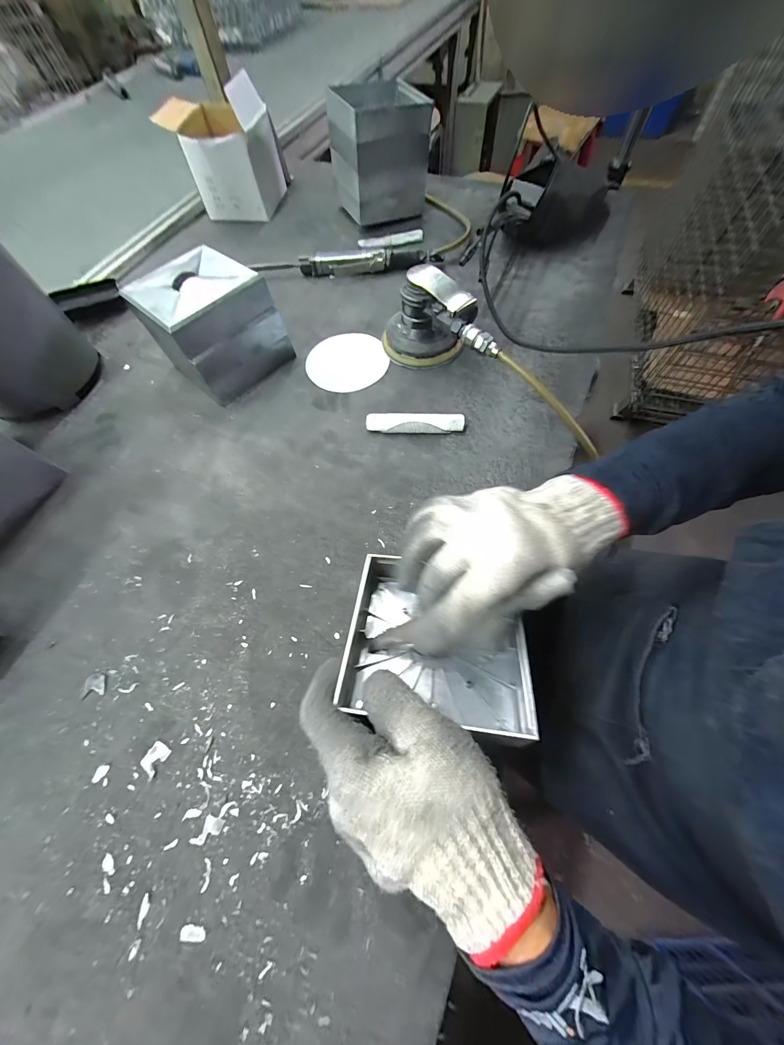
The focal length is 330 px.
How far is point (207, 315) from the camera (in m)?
0.390
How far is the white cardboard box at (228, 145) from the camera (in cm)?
63.4
